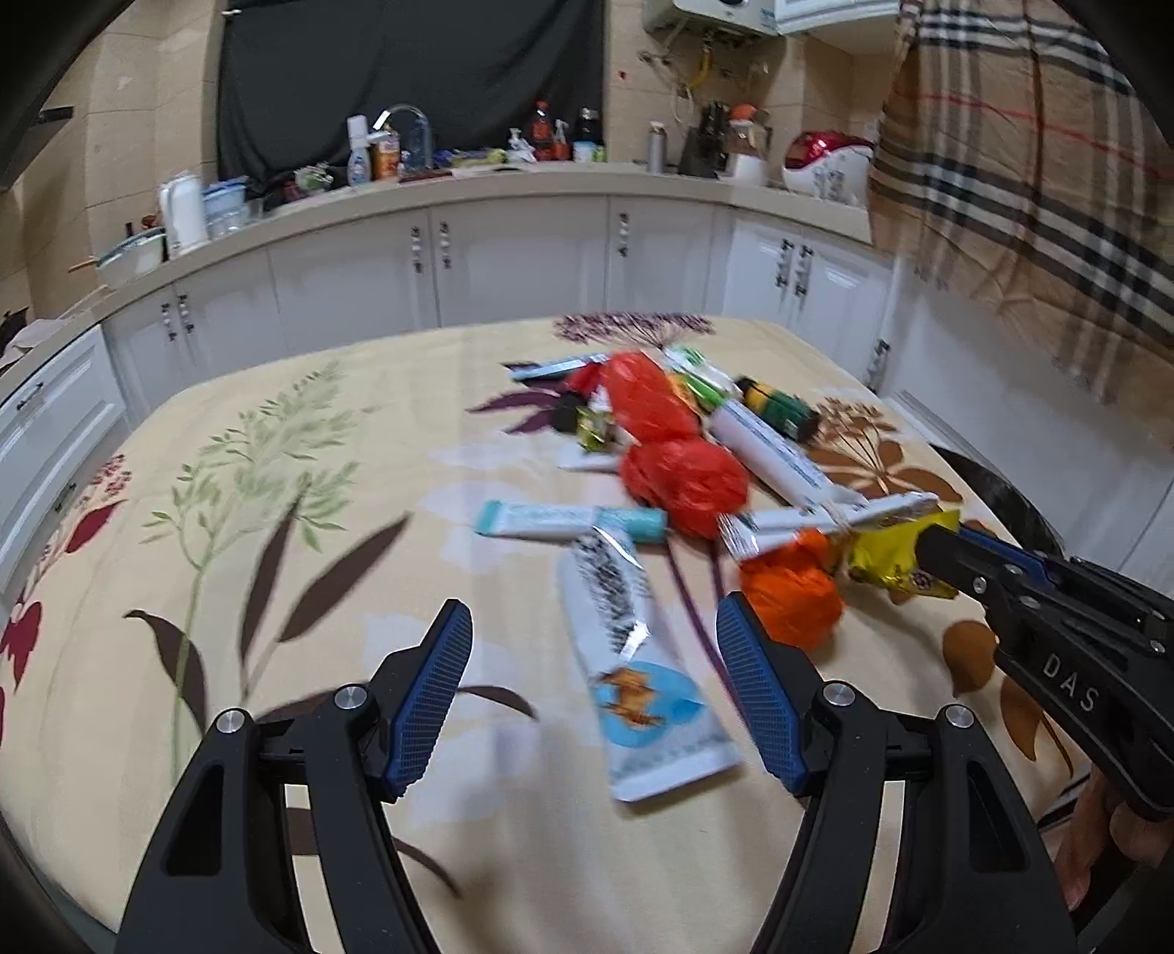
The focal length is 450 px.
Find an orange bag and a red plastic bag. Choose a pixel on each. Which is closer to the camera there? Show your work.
Orange bag: pixel (789, 588), depth ≈ 15.2 cm
Red plastic bag: pixel (695, 478), depth ≈ 19.5 cm
Compare the depths: 15.2 < 19.5
Answer: orange bag
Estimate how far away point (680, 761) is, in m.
0.12
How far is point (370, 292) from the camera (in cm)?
94.0
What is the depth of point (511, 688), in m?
0.15
